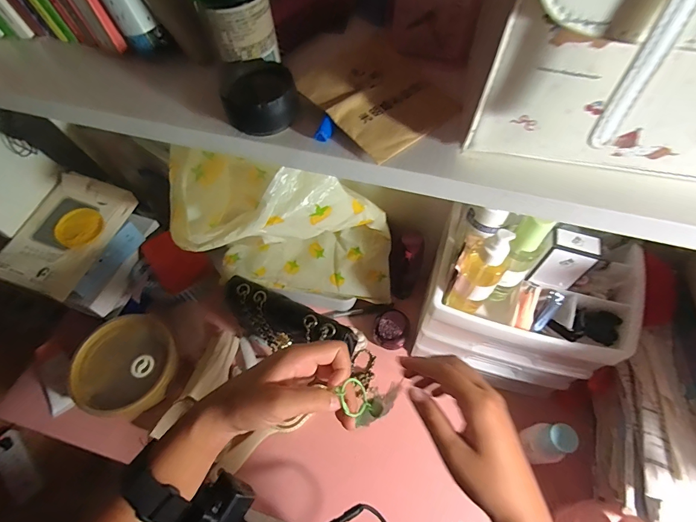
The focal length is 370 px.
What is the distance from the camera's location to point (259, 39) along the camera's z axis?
0.765 ft

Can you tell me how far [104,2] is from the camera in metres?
0.250

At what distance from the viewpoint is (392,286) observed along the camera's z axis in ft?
2.188

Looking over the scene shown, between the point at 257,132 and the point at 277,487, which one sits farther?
the point at 277,487

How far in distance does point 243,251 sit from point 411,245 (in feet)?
0.932

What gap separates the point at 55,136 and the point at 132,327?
308mm

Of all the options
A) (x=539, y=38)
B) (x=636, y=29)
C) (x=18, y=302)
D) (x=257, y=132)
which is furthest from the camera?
(x=18, y=302)

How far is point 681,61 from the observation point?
152 mm

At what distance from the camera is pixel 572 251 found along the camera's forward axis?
0.398 m

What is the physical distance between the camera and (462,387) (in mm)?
288

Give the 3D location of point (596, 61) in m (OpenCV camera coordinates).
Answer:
(0.109, -0.087, 0.161)

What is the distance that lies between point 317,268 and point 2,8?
0.450 m

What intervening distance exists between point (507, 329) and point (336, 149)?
339 mm

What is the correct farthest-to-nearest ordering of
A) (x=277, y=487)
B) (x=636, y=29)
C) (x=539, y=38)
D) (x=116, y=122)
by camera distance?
(x=277, y=487)
(x=116, y=122)
(x=539, y=38)
(x=636, y=29)

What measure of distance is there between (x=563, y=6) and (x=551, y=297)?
37.7cm

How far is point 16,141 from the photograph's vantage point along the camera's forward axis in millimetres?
506

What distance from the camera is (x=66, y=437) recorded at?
1.958 feet

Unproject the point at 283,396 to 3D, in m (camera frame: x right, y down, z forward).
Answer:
(-0.049, 0.102, 0.283)

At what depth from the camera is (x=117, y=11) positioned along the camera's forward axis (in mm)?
254

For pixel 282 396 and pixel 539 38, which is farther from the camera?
pixel 282 396

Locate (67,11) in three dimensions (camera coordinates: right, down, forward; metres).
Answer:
(-0.203, -0.180, 0.271)

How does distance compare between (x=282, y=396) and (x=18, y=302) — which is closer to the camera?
(x=282, y=396)

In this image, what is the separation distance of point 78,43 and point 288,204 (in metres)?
0.206
